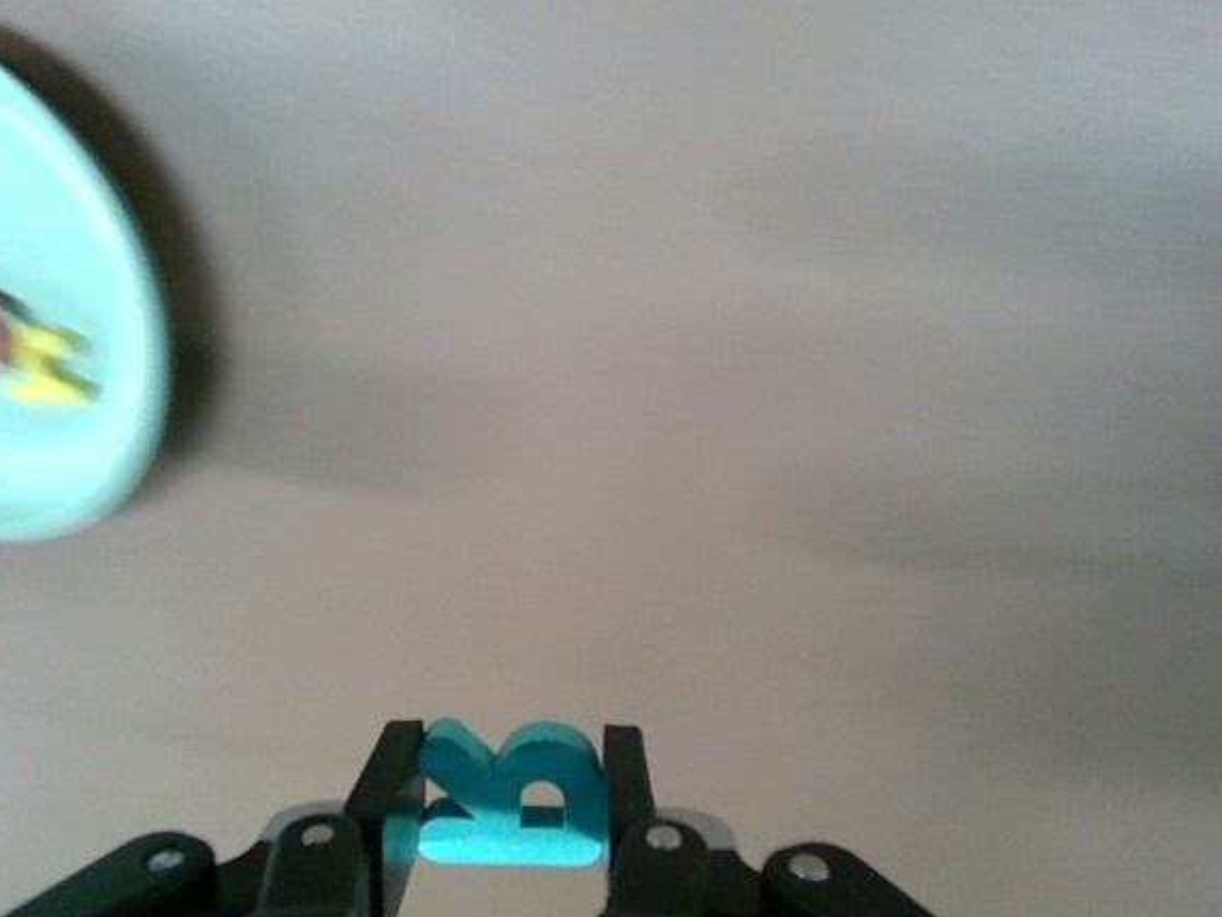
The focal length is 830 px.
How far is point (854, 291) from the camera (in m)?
0.276
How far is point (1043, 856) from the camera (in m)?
0.369
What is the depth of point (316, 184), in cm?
28.3
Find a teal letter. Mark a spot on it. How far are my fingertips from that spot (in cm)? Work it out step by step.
Where the fingertips would meet: pixel (511, 795), depth ~ 16.4 cm
Teal letter: pixel (512, 800), depth ~ 14.3 cm
Forward = object depth - fingertip depth = 14.3 - 16.4 = -2.1 cm
Right of the fingertips ~ 0.2 cm
Down from the fingertips ~ -0.7 cm
Straight-line distance = sqrt(forward**2 + right**2 + down**2) = sqrt((-2.1)**2 + 0.2**2 + (-0.7)**2) = 2.2 cm
